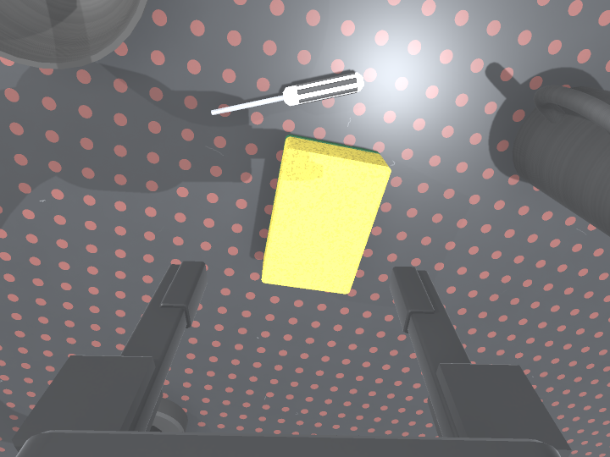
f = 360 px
- the screwdriver located at x=309, y=91–the sponge located at x=322, y=213 distance: 84 mm
- point x=423, y=112 depth estimate: 267 mm
- line length the mug located at x=568, y=150 to point x=423, y=112: 96 mm
- the sponge located at x=322, y=213 z distance from camera: 262 mm
- the screwdriver located at x=309, y=91 depth estimate: 244 mm
- the mug located at x=568, y=150 depth from viewpoint: 228 mm
- more distant: point x=113, y=20 or point x=127, y=327: point x=127, y=327
- depth margin point x=257, y=401 over point x=252, y=230: 116 mm
